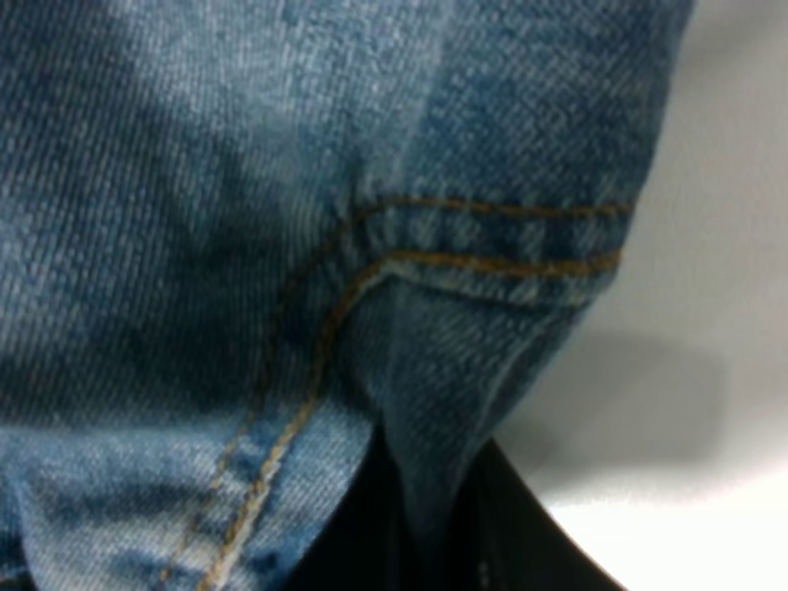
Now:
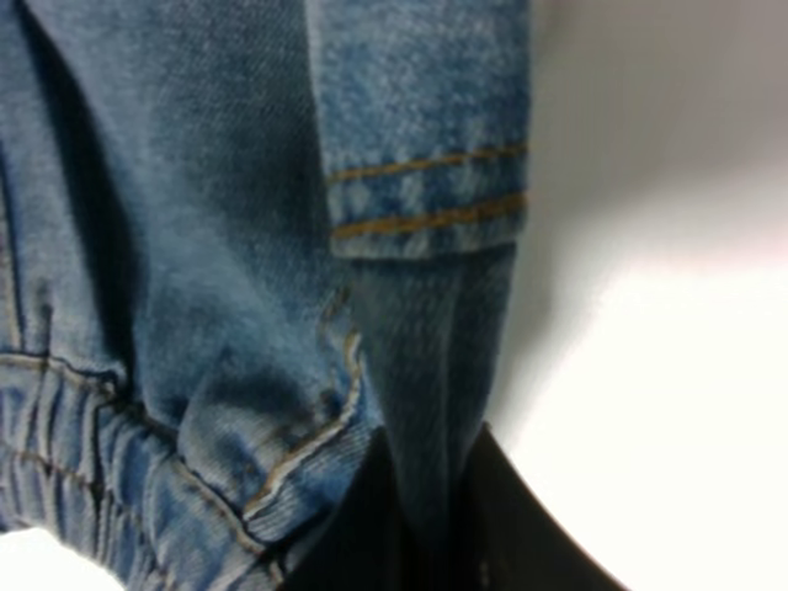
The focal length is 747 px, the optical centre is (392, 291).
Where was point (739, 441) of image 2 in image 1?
out of view
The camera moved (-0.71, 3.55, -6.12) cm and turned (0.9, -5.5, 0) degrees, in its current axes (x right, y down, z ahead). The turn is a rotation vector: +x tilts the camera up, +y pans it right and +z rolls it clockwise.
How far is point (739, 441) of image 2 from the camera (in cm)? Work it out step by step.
Same point in image 1: out of view, so can't triangulate
Estimated depth: about 18.0 cm
